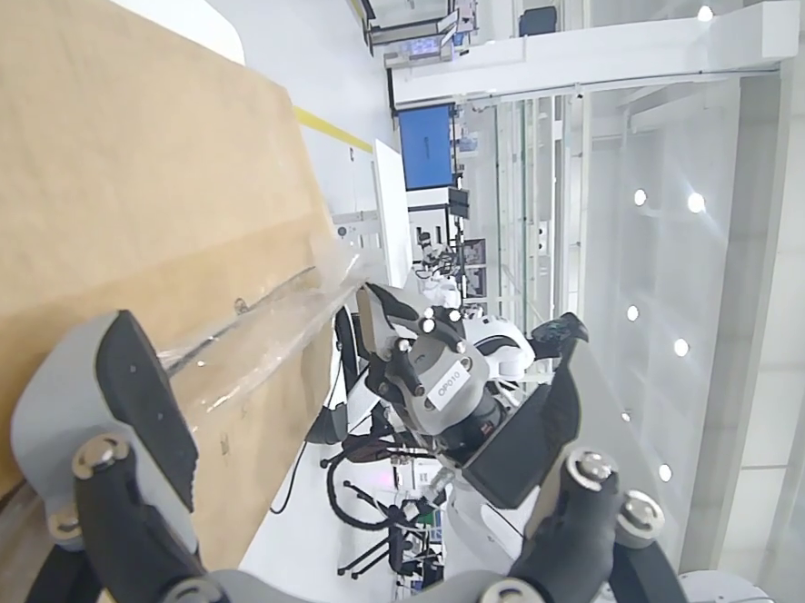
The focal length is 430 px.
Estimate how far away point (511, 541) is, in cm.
34.7
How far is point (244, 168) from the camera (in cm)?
22.4
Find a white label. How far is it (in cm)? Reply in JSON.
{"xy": [443, 391], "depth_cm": 30.8}
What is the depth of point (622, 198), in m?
6.343
